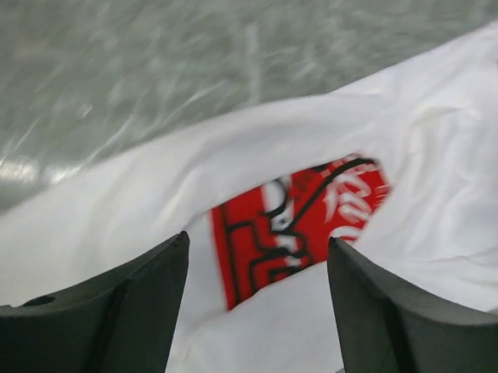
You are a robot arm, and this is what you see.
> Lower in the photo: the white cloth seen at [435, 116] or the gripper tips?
The gripper tips
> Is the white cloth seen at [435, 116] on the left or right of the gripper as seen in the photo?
Right
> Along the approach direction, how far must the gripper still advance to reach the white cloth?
24.9 centimetres
